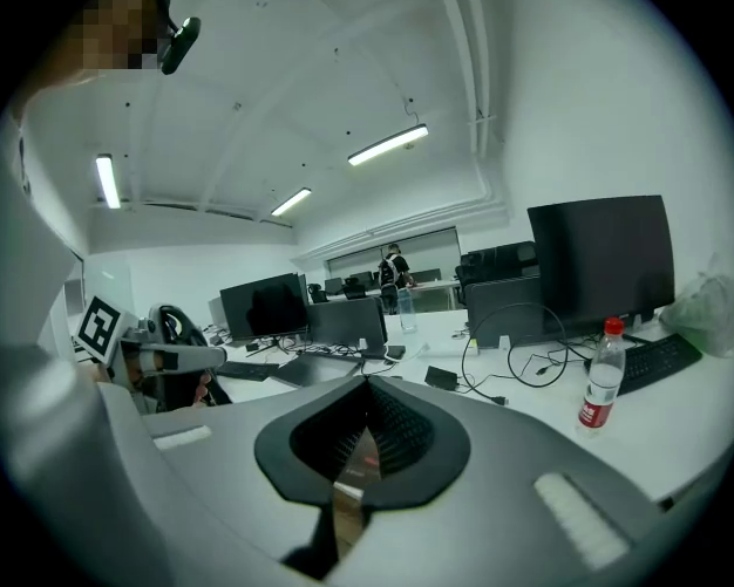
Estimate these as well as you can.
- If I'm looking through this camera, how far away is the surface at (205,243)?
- approx. 3.02 m
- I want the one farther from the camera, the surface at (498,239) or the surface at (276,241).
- the surface at (276,241)
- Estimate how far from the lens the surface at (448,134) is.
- approx. 2.25 m
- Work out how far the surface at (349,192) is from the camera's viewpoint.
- approx. 3.98 m
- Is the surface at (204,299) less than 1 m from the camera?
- no
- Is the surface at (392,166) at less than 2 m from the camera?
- no
